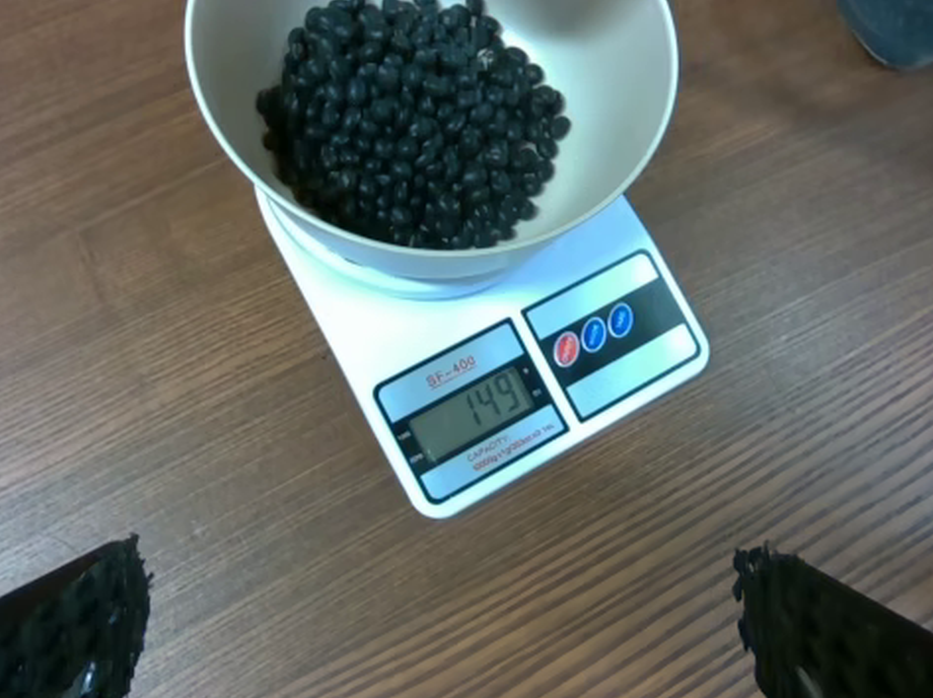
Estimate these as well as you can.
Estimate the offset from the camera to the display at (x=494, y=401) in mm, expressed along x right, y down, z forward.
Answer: (14, 20, 273)
